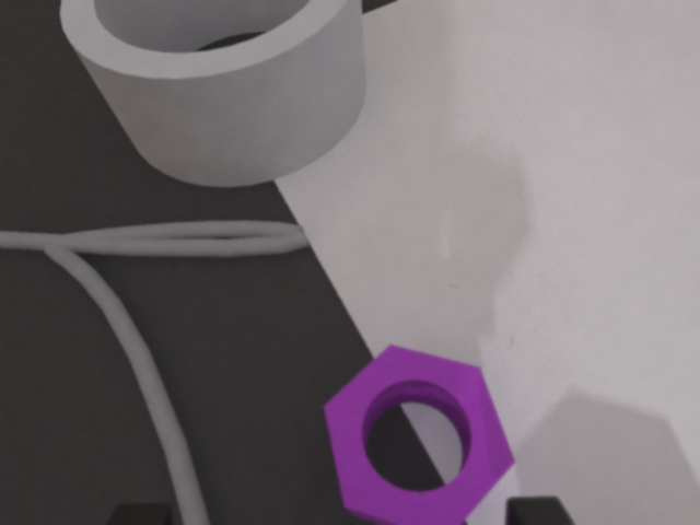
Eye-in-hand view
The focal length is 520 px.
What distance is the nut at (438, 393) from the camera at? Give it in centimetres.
Approx. 12.8 cm.
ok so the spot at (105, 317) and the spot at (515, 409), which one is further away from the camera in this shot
The spot at (105, 317).
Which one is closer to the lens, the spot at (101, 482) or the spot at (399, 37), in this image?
The spot at (101, 482).
